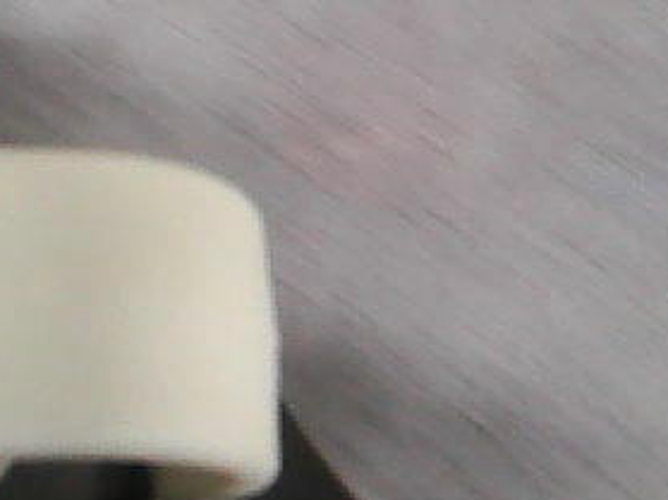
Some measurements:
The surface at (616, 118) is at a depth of 306mm.
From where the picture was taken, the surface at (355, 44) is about 303mm away.
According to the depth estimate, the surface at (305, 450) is 90mm from the camera.
